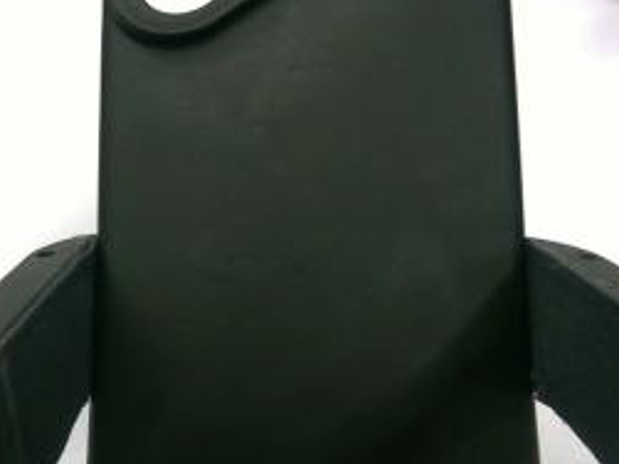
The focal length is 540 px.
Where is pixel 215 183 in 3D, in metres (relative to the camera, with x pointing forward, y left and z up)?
(0.090, 0.016, 0.008)

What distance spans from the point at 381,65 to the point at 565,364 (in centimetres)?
5.4

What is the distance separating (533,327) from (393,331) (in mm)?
22

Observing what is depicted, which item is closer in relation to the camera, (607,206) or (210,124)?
(210,124)

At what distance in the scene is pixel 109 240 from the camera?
0.090 m

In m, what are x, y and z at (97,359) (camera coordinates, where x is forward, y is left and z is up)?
(0.089, 0.037, -0.022)

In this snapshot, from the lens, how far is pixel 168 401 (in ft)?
0.288

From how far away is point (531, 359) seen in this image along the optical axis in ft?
0.293

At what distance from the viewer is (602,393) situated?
0.074 metres

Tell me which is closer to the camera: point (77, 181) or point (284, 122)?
point (284, 122)

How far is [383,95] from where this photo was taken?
0.090 m

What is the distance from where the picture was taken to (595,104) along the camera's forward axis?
243mm

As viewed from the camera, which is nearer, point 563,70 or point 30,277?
point 30,277

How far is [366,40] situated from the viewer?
0.090 metres

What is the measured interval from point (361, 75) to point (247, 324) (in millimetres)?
46

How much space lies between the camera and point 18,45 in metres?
0.232

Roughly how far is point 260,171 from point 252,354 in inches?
1.21
